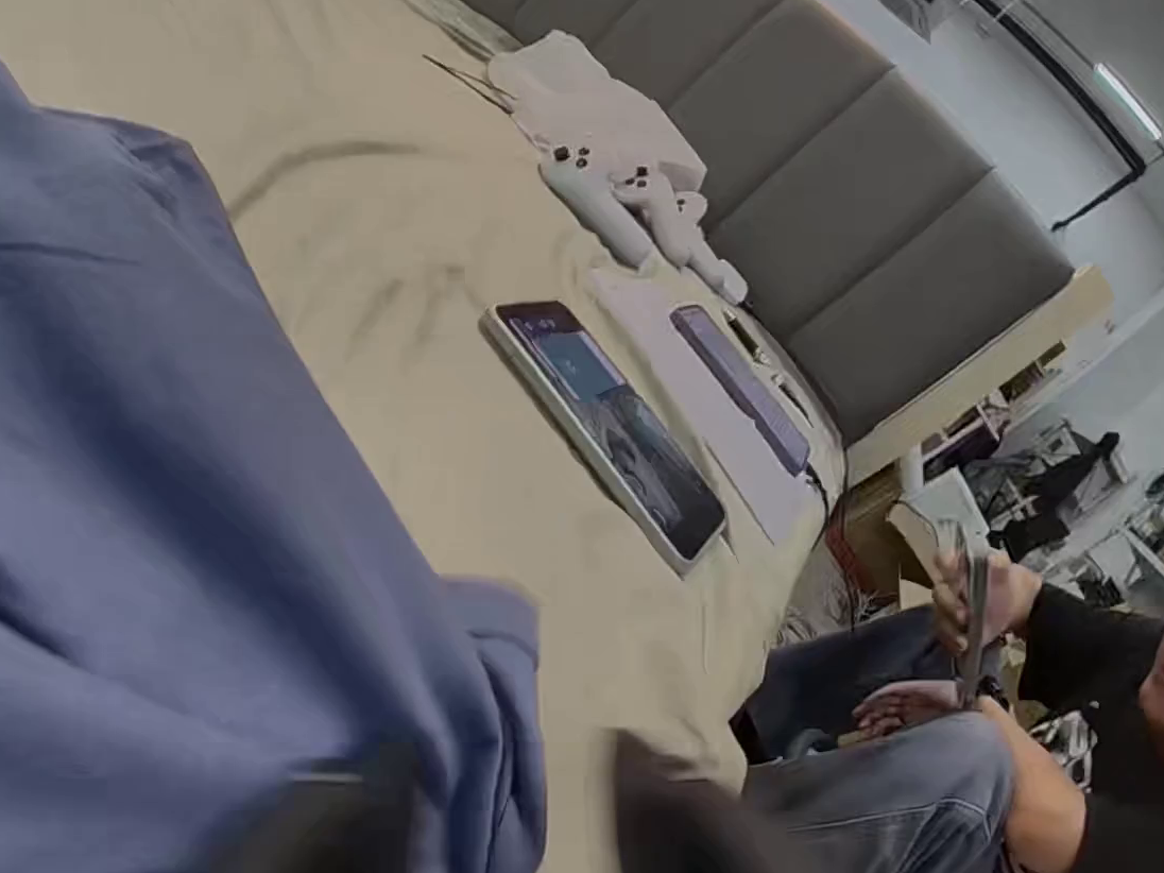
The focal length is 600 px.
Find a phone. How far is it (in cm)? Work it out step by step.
Location: (638, 462)
Opposite edges: (513, 303), (705, 547)
Size in the image = sqrt((705 - 513)**2 + (547 - 303)**2) = 310 px
True size ~ 15.2 cm
Distance = focal length * true size / size in the image = 600 * 15.2 / 310 = 29.4 cm
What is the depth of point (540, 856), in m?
0.135
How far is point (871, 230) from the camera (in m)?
0.585
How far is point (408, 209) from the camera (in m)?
0.292
